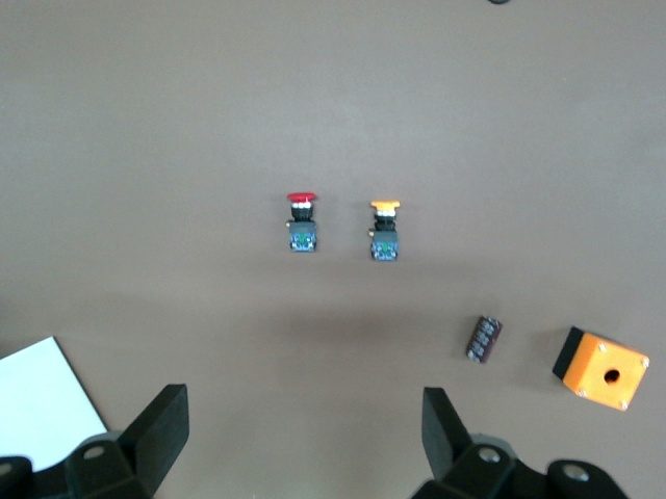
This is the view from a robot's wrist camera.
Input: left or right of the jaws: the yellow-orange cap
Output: The answer is right.
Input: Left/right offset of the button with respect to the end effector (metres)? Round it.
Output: My estimate is 0.03 metres to the left.
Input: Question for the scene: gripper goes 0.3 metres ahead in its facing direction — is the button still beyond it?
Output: yes
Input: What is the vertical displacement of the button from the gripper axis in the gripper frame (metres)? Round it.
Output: Estimate: 0.06 metres up.
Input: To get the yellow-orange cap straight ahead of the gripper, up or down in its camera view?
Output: Up in the wrist-cam view.
